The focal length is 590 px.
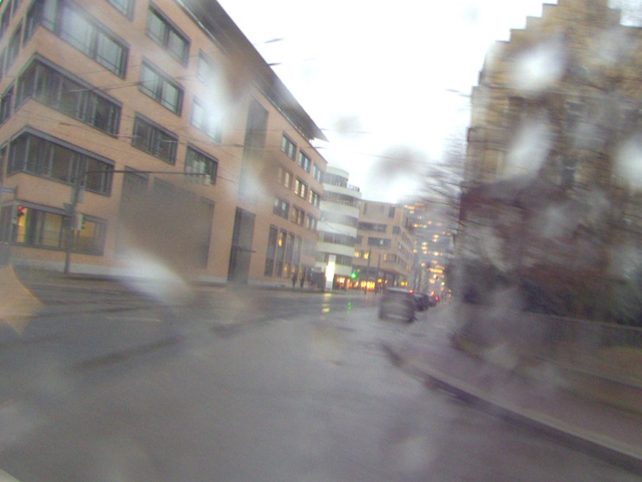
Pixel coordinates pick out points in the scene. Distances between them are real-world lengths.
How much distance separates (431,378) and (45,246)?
93.6ft

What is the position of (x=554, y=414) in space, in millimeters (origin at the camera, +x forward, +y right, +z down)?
(7849, 3274, 2341)

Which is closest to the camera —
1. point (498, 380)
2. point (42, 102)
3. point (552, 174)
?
point (498, 380)

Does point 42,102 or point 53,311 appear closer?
point 53,311

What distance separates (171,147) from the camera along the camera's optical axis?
47.0m

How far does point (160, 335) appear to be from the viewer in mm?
12224

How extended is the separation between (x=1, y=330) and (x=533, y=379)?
9082 millimetres

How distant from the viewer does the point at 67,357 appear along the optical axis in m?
8.55

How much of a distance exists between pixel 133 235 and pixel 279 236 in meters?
31.5

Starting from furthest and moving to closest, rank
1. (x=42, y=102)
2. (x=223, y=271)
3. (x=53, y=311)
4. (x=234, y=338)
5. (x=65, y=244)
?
(x=223, y=271)
(x=65, y=244)
(x=42, y=102)
(x=53, y=311)
(x=234, y=338)

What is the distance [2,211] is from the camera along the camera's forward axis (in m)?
36.6

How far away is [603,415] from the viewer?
8063 millimetres

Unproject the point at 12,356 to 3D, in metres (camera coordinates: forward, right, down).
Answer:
(8.21, -3.88, 1.44)

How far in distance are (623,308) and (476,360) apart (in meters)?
22.6

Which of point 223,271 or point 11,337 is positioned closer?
point 11,337

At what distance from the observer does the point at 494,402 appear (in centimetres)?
853

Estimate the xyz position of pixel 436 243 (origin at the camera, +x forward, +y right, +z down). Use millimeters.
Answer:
(16510, 3251, 59)

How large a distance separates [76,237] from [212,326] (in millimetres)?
24644

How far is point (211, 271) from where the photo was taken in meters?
55.0

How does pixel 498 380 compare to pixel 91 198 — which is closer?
pixel 498 380

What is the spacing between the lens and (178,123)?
154ft

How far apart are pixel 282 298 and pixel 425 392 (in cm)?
2699

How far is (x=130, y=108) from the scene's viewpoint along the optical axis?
40.7 metres
